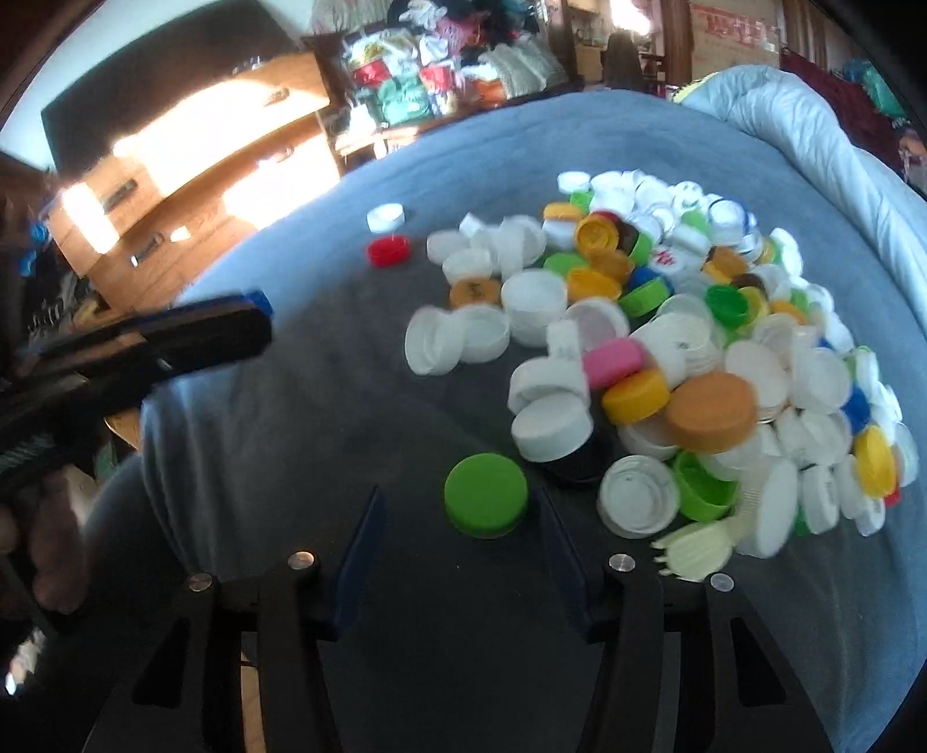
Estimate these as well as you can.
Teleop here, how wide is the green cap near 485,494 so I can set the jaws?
29 millimeters.

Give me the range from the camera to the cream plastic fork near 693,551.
99 millimeters.

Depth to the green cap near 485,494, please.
118 millimeters.

